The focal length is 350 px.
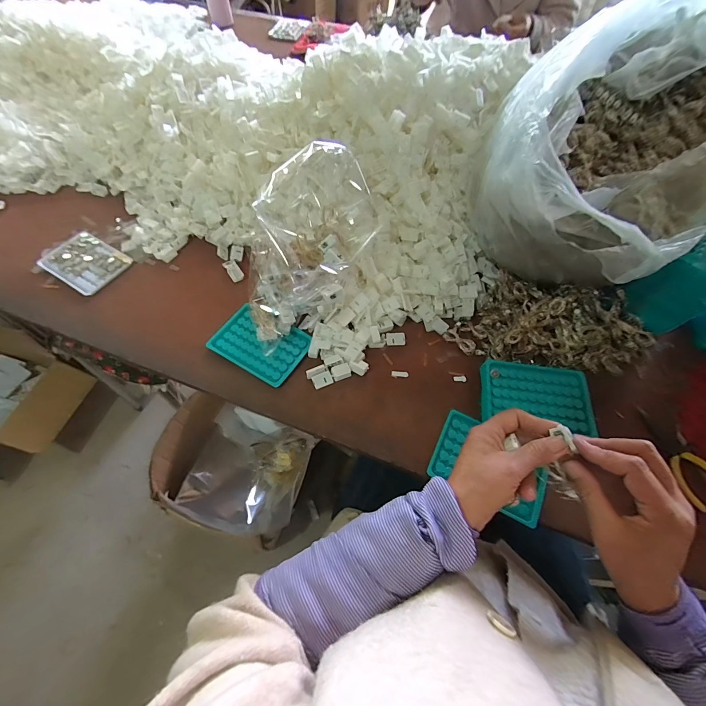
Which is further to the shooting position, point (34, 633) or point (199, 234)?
point (34, 633)

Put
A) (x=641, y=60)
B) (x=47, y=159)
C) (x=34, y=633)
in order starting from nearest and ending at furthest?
(x=641, y=60), (x=47, y=159), (x=34, y=633)

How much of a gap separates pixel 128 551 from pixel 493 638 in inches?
44.28

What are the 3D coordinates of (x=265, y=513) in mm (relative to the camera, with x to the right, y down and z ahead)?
(-207, 380, 825)

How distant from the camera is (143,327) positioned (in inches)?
21.25

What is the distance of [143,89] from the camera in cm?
68.7

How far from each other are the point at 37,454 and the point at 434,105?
1.413 metres

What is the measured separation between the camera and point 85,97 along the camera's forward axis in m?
0.761

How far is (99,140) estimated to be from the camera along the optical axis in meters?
0.698

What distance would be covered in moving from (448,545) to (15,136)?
3.442ft

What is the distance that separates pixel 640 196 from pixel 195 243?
0.652 m

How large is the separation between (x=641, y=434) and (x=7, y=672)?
1.491 m

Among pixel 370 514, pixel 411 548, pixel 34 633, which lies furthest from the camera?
pixel 34 633

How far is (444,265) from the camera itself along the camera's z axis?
0.543 m

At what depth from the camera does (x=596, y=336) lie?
485 mm

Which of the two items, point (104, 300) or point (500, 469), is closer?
point (500, 469)

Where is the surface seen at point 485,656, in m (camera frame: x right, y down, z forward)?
(0.088, 0.202, 0.232)

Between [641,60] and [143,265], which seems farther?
[143,265]

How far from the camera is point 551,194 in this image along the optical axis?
35.5 cm

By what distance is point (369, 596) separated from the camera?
296 millimetres

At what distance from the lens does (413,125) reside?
534mm

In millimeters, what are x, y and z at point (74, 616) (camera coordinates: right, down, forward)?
(-752, 710, 943)

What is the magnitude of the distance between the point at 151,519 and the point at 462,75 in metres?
1.307
